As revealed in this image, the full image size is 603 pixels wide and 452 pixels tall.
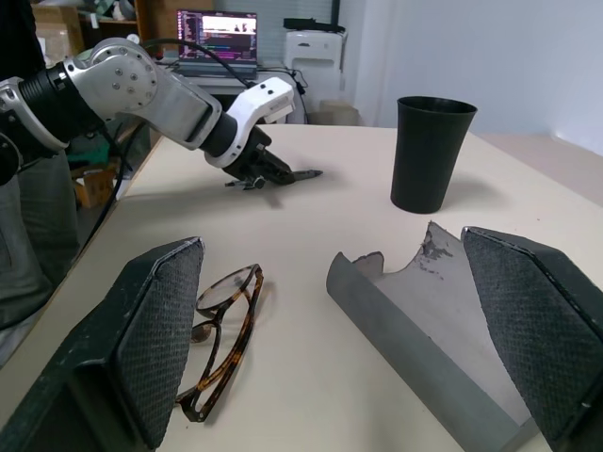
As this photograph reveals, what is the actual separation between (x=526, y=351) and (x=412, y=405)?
0.536 feet

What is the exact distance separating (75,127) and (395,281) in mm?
307

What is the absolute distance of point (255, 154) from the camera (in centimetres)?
42.2

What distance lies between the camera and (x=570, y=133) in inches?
28.66

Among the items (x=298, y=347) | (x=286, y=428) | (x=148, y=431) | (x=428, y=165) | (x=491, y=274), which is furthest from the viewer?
(x=428, y=165)

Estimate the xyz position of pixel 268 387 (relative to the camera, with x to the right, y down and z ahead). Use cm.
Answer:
(-1.8, 9.8, 22.1)

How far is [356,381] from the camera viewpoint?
8.93 inches

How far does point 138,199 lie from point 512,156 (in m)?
0.585

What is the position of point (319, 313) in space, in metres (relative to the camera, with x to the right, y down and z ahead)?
(0.016, 0.067, 0.278)

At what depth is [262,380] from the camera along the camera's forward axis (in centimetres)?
22.5

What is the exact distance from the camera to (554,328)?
0.066 metres

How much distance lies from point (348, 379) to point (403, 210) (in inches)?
9.96

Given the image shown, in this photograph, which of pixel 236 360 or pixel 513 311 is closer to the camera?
pixel 513 311

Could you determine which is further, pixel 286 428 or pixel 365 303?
pixel 365 303

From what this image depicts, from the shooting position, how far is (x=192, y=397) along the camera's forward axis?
0.197 metres

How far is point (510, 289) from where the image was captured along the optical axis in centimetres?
7.9

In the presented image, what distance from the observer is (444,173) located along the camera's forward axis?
1.350ft

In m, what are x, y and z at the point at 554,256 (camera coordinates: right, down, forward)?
(0.050, 0.007, 0.073)

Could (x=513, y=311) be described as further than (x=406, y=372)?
No

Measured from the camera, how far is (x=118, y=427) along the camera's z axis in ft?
0.197

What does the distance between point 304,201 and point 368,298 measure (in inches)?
8.03

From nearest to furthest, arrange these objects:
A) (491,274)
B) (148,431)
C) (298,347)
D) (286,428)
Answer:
(148,431) → (491,274) → (286,428) → (298,347)
